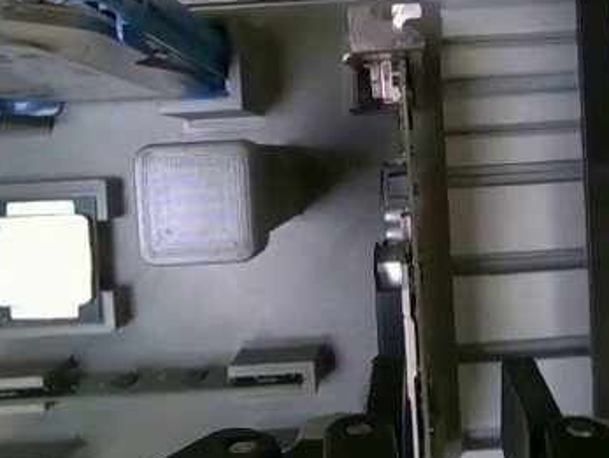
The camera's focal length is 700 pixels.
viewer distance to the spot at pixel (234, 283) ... 12.2 inches
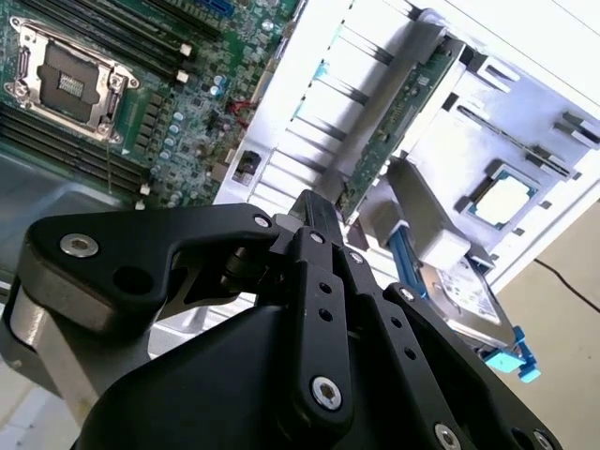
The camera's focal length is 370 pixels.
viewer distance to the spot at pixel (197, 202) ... 14.7 inches
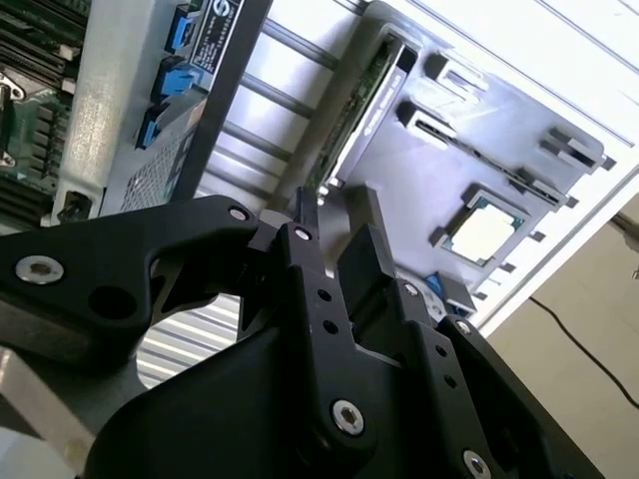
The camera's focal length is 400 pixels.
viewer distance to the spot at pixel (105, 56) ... 4.8 inches
